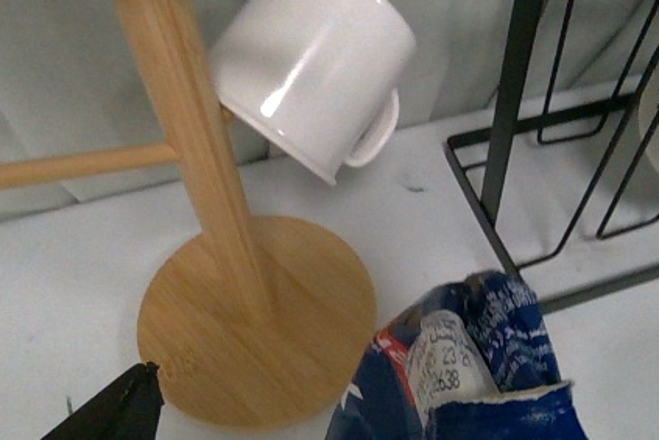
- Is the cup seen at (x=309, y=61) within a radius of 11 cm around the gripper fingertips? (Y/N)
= N
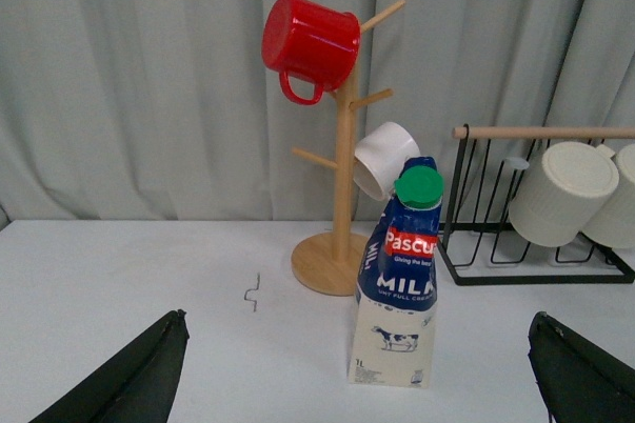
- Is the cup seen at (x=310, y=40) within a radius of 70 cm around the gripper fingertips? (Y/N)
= Y
